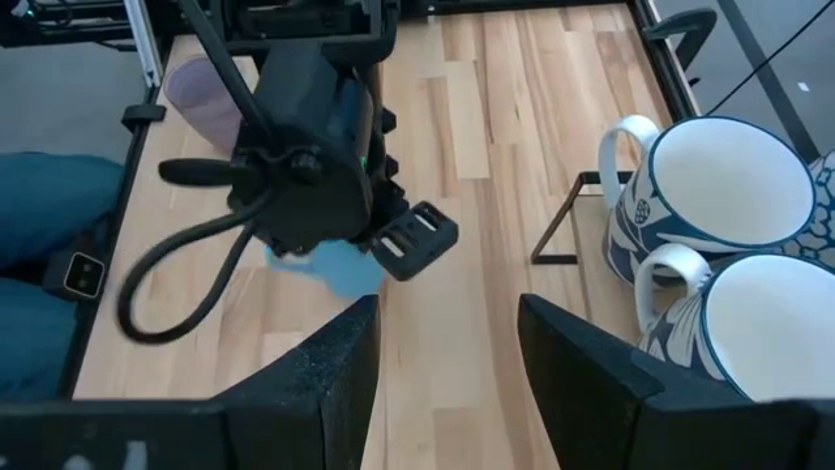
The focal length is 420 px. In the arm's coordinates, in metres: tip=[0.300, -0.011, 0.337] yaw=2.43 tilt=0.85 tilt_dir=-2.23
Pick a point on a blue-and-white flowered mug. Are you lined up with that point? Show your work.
Blue-and-white flowered mug: at (718, 195)
Going straight down, the gripper lands at: (442, 420)
Error right in the picture: about 0.153 m
Error up in the picture: about 0.094 m
Picture right, in the arm's axes = (cos(yaw), sin(yaw)) = (cos(2.43), sin(2.43)) = (-0.757, 0.653)
Picture up, in the arm's axes = (-sin(yaw), cos(yaw)) = (-0.653, -0.757)
Move = error right * picture right + error up * picture up = 0.153 * (-0.757, 0.653) + 0.094 * (-0.653, -0.757) = (-0.177, 0.029) m
Target = tip + move = (0.300, -0.011) + (-0.177, 0.029) = (0.123, 0.018) m
Distance to move = sqrt((-0.177)^2 + 0.029^2) = 0.179 m
Lined up (within 0.02 m)? 0.179 >= 0.02, so no
